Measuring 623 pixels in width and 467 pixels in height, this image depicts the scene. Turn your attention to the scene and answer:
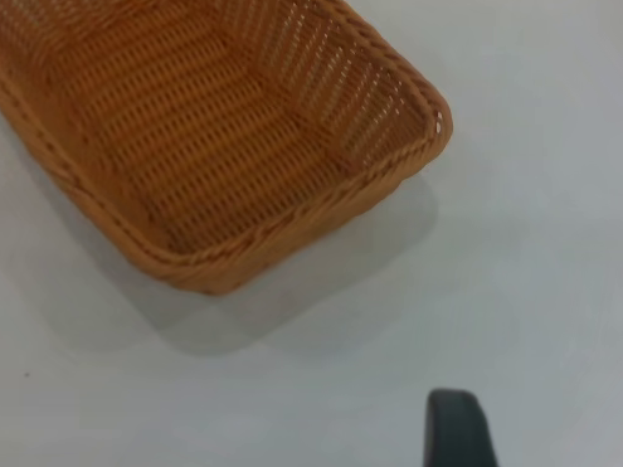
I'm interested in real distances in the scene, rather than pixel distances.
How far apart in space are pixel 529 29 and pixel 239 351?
1.143 feet

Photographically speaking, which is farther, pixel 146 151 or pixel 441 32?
pixel 441 32

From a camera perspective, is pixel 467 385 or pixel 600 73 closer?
pixel 467 385

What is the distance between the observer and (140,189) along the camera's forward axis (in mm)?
486

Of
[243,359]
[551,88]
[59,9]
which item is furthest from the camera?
[551,88]

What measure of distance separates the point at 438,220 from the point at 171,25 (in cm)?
24.2

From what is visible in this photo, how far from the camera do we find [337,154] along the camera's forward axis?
20.07 inches

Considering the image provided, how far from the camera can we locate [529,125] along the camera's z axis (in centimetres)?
54.8

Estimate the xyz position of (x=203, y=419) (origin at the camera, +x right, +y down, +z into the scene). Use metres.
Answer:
(-0.059, 0.102, 0.417)

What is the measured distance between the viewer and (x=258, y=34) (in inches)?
21.26

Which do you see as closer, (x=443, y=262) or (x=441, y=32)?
(x=443, y=262)

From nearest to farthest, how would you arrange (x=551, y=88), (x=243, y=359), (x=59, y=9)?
(x=243, y=359) < (x=59, y=9) < (x=551, y=88)

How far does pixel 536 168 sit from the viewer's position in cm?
52.8

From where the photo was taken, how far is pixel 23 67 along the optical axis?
52.2 cm

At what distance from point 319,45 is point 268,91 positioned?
0.057 m

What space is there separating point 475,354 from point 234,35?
28.3 centimetres

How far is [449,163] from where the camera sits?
525mm

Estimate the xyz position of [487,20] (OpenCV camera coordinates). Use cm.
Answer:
(13.7, -16.5, 60.3)

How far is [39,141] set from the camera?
15.77 inches

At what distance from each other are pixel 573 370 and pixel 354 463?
0.142 metres

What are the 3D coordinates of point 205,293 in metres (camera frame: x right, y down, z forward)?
(-0.062, 0.035, 0.445)

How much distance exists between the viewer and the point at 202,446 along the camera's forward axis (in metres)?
0.409

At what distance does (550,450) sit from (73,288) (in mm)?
288
